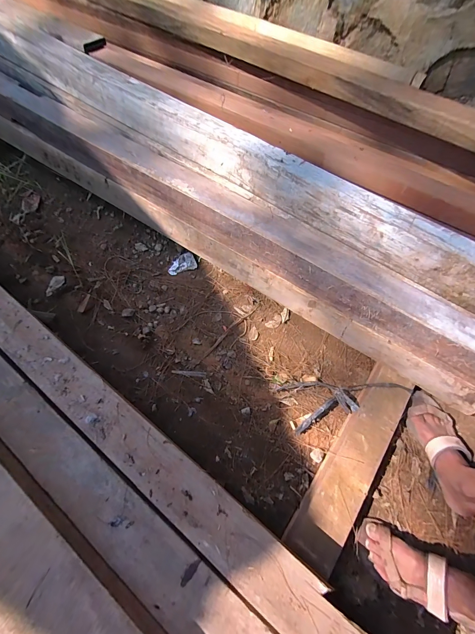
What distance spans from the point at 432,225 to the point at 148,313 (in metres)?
0.769

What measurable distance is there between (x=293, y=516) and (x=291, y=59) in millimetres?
1127

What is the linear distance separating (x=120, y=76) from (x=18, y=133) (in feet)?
1.572

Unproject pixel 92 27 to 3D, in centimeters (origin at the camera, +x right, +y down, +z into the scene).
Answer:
(-53.4, -106.7, 105.3)

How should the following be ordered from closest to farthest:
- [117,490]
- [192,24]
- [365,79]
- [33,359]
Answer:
[117,490]
[33,359]
[365,79]
[192,24]

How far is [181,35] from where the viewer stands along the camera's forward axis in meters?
0.895

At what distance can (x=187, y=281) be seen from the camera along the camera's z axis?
94.1 centimetres

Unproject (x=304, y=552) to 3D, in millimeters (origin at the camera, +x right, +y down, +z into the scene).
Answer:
(135, 469, 570)

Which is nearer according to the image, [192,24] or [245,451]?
[245,451]

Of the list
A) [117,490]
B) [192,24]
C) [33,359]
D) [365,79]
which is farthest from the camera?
[192,24]

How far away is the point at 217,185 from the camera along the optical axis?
31.23 inches

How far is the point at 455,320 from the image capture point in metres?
0.610

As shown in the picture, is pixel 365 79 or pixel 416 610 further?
pixel 365 79

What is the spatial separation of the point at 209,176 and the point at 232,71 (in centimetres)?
39.1

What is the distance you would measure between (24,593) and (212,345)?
22.84 inches

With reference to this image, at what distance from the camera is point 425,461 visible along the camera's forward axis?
28.04 inches

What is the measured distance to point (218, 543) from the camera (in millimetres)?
499

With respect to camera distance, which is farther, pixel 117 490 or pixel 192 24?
pixel 192 24

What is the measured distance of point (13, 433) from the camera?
0.581m

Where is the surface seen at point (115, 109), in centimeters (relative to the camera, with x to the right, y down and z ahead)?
(-36.6, -62.4, 86.1)

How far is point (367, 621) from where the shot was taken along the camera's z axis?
55.8cm

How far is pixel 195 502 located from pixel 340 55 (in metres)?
1.121

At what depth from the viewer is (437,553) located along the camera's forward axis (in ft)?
1.962
